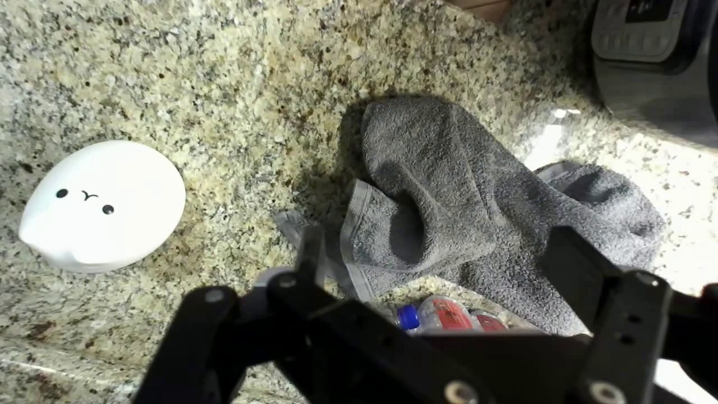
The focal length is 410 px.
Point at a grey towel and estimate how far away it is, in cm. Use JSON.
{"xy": [455, 216], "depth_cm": 45.7}
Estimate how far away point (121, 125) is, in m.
0.441
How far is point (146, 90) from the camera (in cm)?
43.0
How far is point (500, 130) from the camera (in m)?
0.479
